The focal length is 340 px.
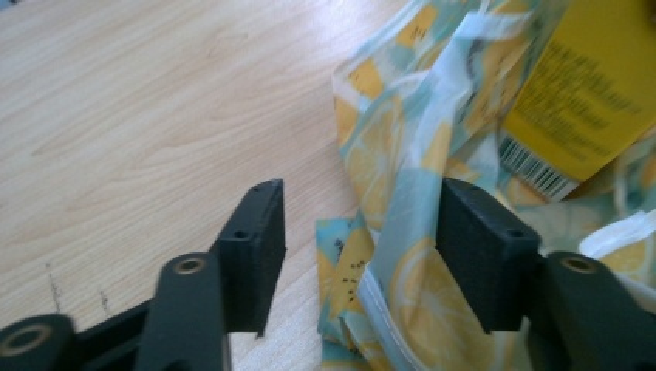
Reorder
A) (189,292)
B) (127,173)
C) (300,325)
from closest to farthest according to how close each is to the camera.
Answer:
(189,292) < (300,325) < (127,173)

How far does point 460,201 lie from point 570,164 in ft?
0.281

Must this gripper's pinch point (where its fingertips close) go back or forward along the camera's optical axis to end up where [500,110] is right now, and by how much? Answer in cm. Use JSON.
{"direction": "forward", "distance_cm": 3.1}

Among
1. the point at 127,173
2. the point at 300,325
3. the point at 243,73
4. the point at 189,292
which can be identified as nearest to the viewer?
the point at 189,292

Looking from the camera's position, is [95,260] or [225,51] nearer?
[95,260]

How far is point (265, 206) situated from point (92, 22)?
28.4 centimetres

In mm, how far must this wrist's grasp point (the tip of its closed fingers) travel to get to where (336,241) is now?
47

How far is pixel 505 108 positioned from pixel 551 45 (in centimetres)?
3.5

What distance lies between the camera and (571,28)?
10.5 cm

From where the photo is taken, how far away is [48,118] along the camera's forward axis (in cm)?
22.2

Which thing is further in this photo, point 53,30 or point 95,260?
point 53,30

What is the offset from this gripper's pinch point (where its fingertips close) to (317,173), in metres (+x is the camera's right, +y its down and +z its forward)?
(-0.015, -0.014, 0.065)

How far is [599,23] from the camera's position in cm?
9.9

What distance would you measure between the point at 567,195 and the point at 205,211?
0.173m

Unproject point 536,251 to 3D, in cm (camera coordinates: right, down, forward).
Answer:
(4.2, 1.3, 6.8)

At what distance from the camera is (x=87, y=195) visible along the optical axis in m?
0.190

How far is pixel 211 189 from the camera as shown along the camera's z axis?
182 millimetres

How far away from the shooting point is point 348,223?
0.521 feet

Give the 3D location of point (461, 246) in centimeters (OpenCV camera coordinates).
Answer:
(3.3, 1.5, 8.4)

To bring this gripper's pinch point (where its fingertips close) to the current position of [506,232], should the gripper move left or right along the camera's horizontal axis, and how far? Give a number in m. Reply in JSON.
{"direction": "right", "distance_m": 0.028}

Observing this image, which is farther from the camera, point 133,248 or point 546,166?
point 133,248

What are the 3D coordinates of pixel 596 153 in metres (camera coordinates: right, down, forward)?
(0.102, -0.012, 0.126)

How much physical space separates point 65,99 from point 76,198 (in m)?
0.085

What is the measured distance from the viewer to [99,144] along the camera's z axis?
20.6cm

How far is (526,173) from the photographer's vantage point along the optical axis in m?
0.153

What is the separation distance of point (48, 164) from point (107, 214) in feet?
0.203

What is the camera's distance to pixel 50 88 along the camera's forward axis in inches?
9.28
